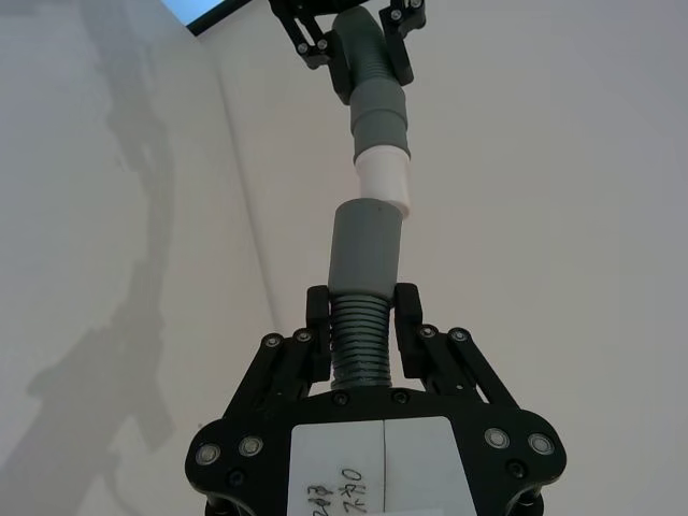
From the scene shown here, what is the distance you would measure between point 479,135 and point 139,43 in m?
0.444

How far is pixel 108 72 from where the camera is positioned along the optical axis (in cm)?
43.1

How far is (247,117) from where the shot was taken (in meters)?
0.700

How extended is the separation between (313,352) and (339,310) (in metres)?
0.022

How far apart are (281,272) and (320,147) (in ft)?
0.656

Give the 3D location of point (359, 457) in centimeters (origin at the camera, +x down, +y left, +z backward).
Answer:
(4.7, -0.3, -9.9)

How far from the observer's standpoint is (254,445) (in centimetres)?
10.2

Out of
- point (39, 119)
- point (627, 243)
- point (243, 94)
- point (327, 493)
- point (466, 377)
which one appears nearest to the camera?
point (327, 493)

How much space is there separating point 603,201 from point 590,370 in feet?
0.653

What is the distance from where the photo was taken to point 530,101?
1.842 feet

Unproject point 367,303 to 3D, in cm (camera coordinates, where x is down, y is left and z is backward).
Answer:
(1.8, -0.8, -16.7)

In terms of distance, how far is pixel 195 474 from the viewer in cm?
9.8

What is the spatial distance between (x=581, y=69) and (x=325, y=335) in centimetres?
58.0

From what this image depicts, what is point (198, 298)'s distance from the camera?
0.415 metres

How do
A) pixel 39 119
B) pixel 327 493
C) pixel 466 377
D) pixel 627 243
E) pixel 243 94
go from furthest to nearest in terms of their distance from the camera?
1. pixel 243 94
2. pixel 627 243
3. pixel 39 119
4. pixel 466 377
5. pixel 327 493

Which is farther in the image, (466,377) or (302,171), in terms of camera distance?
(302,171)

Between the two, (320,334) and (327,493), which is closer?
(327,493)

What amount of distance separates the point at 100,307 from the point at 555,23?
0.656 metres

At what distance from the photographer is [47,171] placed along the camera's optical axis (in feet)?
1.042

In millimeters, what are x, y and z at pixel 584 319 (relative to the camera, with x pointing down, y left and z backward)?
(70, -268, -472)

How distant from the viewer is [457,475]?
95 mm

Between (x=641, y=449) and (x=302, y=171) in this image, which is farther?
(x=302, y=171)

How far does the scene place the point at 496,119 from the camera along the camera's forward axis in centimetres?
56.9
